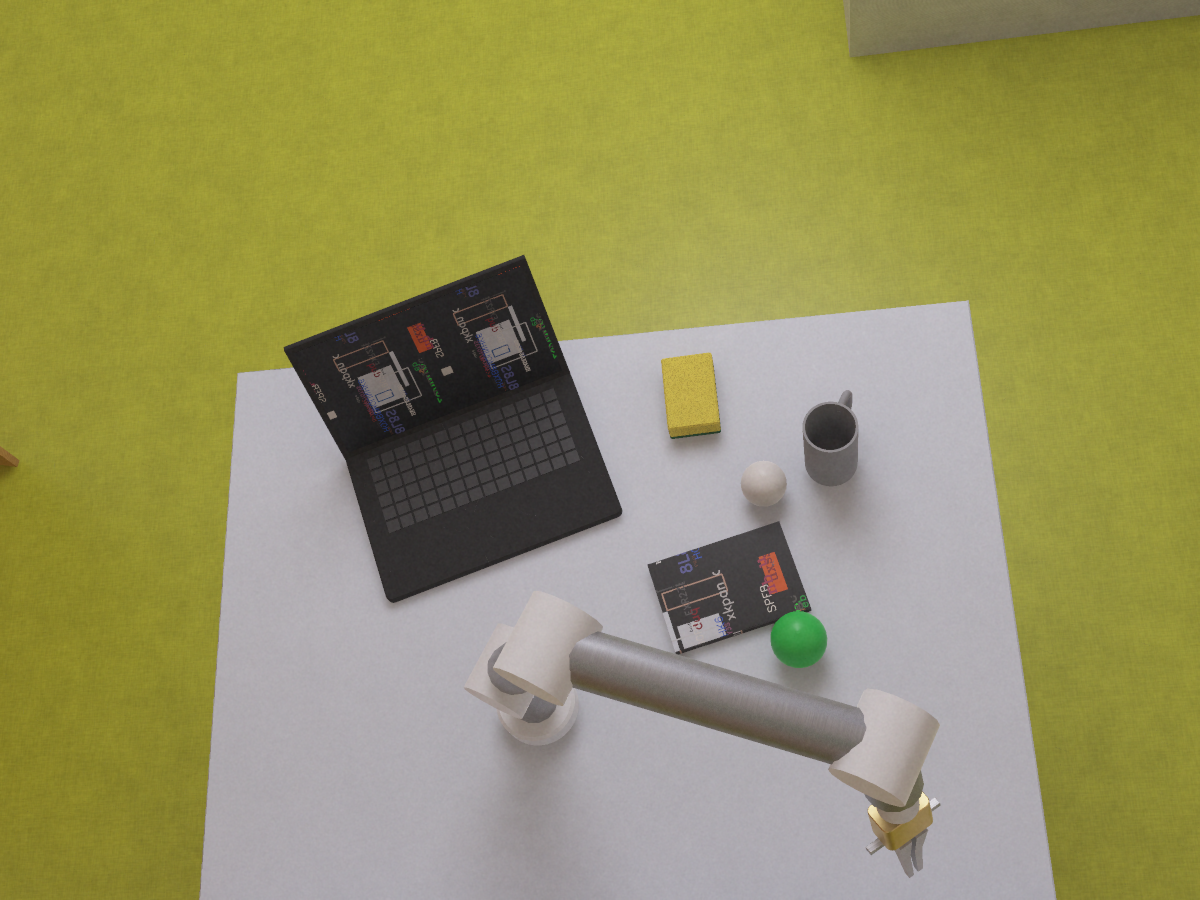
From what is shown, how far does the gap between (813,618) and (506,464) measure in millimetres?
449

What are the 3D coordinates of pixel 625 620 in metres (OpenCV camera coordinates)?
(0.031, 0.210, 1.806)

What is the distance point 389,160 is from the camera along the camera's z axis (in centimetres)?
294.7

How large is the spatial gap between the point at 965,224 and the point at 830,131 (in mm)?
325

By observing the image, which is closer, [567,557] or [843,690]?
[843,690]

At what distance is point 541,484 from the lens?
1880 mm

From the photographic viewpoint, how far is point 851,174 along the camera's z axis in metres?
2.771

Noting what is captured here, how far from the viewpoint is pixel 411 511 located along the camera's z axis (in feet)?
6.213

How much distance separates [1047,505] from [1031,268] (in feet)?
1.491

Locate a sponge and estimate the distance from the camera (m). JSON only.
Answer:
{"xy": [690, 395], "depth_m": 1.873}

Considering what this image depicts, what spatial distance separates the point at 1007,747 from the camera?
1.679m

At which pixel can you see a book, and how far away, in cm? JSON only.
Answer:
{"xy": [728, 587], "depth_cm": 179.0}

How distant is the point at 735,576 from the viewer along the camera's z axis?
1794 millimetres

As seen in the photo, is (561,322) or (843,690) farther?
(561,322)

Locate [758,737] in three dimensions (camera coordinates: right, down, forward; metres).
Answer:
(0.141, 0.257, 1.309)

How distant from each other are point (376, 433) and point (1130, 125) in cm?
161.3

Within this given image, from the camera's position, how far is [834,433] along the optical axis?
1.835m

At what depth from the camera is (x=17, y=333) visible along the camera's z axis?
2.925 metres

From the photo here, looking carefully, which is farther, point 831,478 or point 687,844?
point 831,478
